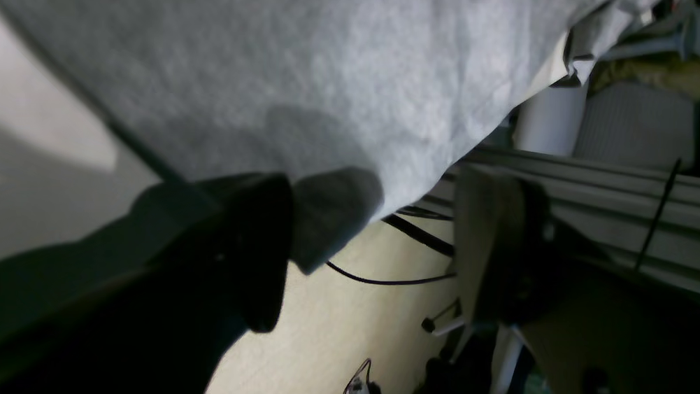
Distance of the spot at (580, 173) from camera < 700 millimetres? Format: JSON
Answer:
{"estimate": true}
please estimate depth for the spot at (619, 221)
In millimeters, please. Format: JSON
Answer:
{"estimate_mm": 270}
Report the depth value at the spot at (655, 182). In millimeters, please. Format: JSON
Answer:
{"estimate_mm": 264}
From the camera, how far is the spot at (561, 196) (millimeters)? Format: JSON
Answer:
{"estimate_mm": 295}
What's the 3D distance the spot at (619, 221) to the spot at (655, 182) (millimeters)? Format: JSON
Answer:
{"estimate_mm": 38}
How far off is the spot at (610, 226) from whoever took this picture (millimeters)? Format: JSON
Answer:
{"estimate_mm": 273}
